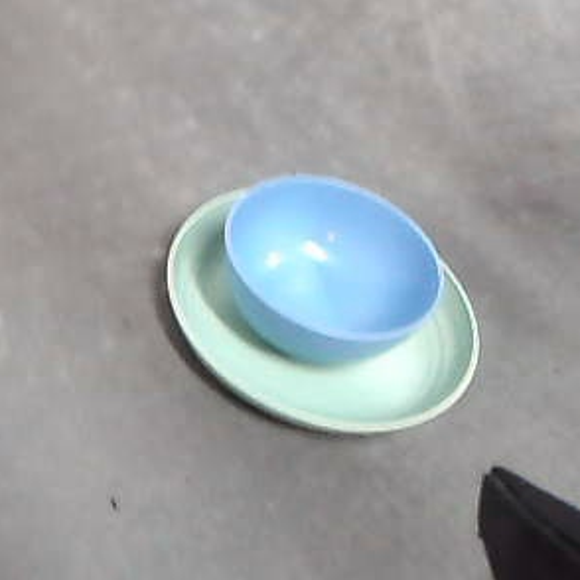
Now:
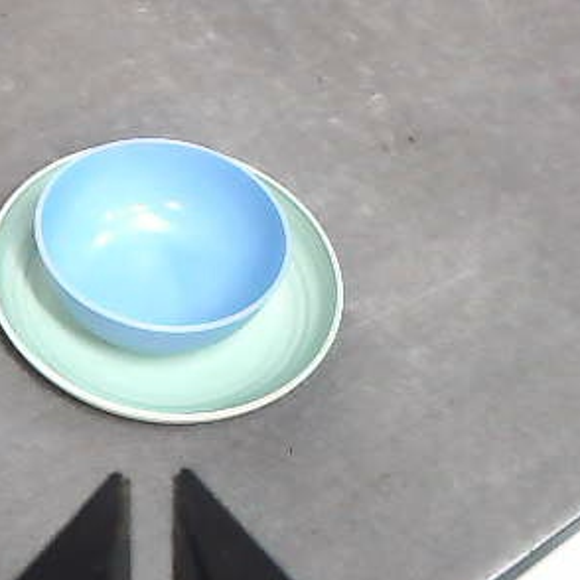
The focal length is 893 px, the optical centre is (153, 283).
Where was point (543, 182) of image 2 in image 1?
[504, 284]
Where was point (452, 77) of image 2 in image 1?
[420, 177]
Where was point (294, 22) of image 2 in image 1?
[272, 115]
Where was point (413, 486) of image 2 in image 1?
out of view
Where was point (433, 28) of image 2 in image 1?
[403, 129]
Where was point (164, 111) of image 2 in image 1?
[142, 194]
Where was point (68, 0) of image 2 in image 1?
[54, 81]
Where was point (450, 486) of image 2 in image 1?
out of view
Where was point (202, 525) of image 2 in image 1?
on the gripper
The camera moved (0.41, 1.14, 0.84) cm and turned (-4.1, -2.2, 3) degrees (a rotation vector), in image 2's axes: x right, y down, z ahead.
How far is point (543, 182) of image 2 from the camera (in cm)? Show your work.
In image 1: (504, 284)
Lens distortion: small
With the camera's turn undone = (504, 284) rotated by (4.1, 2.2, -3) degrees = (543, 200)
Disparity in y = 200 − 182 = 18 px
Pixels from centre = 200 − 283 = -83 px
Depth = (focal length × move down − pixels from centre × move ahead) ÷ disparity = (893 × 1.14 − (-83) × 0.84) ÷ 18 = (1018.02 − (-69.72)) ÷ 18 = 1087.74 ÷ 18 = 60.4 cm
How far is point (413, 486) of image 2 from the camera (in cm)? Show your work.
In image 1: out of view, so can't triangulate
Depth by eye ≈ 45.7 cm
